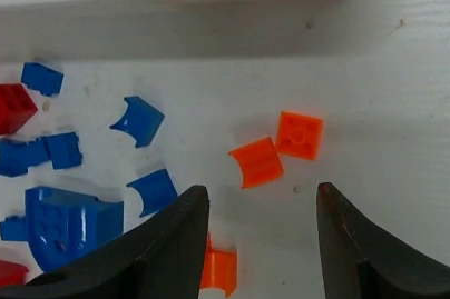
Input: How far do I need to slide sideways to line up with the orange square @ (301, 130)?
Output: 1.4 centimetres to the right
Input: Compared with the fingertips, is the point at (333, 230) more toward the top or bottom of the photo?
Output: Bottom
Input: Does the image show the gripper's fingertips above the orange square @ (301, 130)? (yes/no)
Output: No
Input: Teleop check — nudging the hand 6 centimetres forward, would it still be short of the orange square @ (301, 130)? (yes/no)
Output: No
